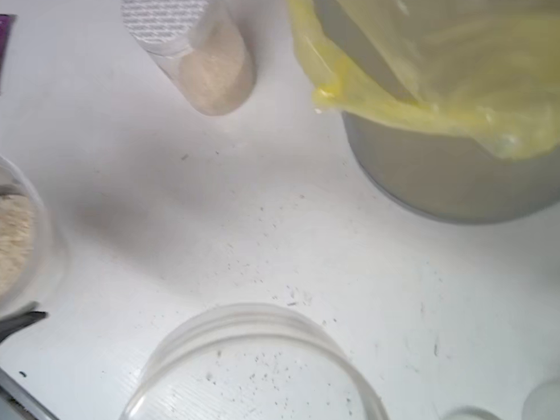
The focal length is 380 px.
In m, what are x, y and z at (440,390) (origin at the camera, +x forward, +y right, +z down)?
(0.309, 0.127, 0.135)

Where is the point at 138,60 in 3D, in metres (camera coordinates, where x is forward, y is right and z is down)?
(0.466, -0.175, -0.170)

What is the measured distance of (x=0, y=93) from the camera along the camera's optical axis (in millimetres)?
507

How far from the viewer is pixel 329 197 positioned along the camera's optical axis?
0.370 metres

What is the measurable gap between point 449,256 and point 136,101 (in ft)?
1.214

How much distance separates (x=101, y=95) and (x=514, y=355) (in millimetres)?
494

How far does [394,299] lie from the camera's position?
0.334 m

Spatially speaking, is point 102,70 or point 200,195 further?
point 102,70

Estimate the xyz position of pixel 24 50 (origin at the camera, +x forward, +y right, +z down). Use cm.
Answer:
(51.7, -35.5, -20.5)

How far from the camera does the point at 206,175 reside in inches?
15.92

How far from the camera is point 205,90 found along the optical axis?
14.95 inches

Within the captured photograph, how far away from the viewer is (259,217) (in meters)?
0.380

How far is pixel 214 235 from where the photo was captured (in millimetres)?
385

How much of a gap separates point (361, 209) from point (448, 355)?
0.134m

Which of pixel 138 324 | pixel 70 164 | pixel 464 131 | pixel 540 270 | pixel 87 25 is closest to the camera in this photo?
pixel 464 131

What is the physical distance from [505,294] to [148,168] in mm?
360

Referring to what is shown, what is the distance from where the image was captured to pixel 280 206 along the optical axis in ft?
1.239

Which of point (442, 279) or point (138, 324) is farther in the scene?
point (138, 324)

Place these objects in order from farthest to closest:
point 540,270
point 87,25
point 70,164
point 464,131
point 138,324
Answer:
point 87,25 > point 70,164 > point 138,324 > point 540,270 > point 464,131

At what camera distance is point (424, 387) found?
311mm

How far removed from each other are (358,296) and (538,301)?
135mm

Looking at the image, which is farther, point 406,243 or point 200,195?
point 200,195

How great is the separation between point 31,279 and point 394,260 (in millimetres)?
275
